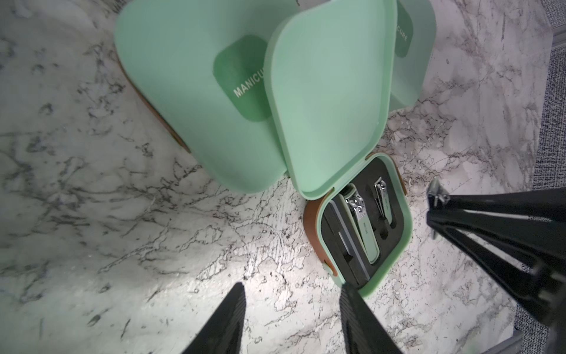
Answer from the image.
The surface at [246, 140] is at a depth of 114 millimetres.
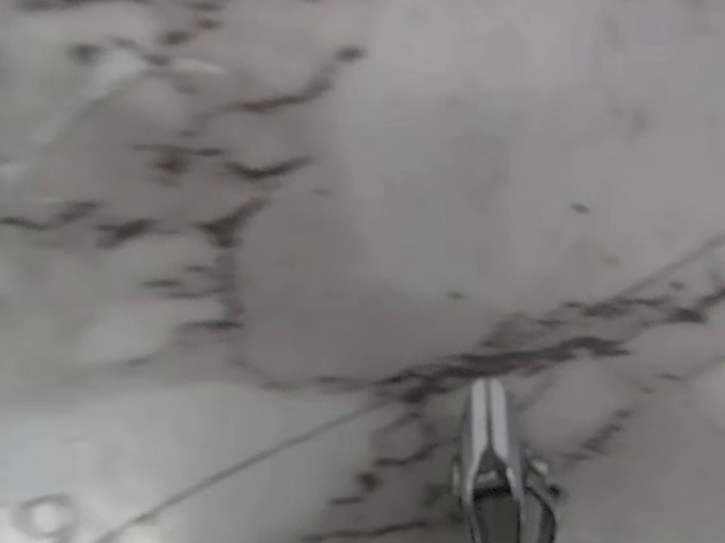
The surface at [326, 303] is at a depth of 84 millimetres.
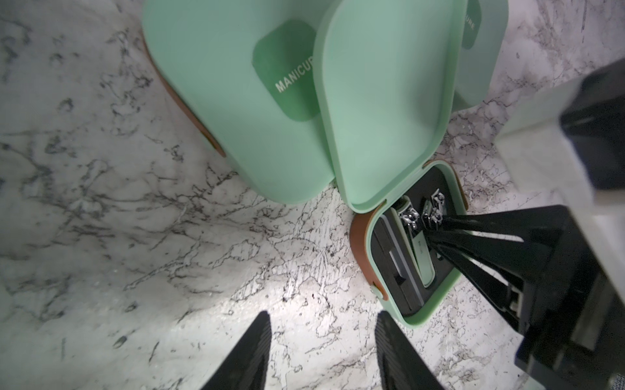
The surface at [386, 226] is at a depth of 159 millimetres.
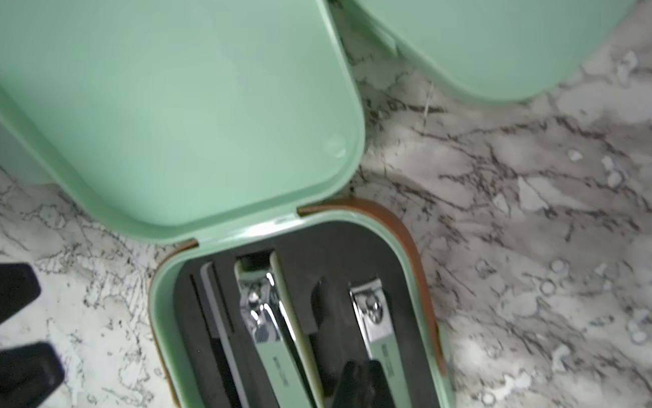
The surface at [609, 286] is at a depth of 107 millimetres.
